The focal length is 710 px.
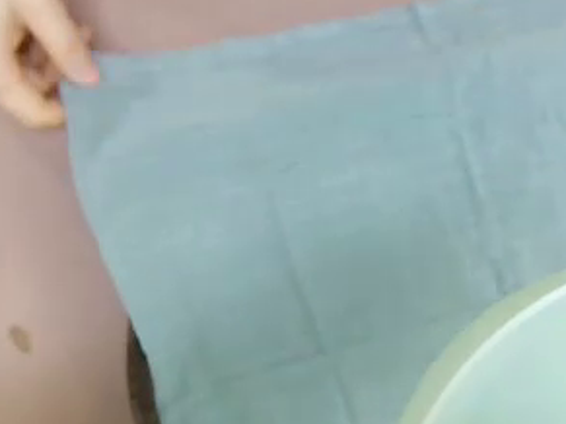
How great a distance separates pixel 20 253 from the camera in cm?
36.5

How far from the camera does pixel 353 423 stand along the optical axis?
14.60 inches

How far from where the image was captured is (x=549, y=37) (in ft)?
1.289

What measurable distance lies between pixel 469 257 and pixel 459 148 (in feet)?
0.203

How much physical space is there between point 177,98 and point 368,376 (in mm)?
181

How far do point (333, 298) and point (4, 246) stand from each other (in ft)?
0.592

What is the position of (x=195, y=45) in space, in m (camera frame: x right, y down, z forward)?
(-0.049, -0.091, 0.379)

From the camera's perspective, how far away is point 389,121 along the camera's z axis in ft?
1.278

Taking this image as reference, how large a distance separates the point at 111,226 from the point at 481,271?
203 mm

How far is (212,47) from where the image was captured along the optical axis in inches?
14.92

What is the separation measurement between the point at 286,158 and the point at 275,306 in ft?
0.262

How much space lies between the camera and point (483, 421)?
0.152m

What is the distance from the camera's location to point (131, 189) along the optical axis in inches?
14.49

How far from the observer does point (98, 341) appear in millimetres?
370

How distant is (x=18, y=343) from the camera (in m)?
0.364

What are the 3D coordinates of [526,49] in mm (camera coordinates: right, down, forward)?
(142, -97, 393)

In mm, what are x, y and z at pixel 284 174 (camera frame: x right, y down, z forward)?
(1, -21, 382)

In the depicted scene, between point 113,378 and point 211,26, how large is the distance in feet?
0.655
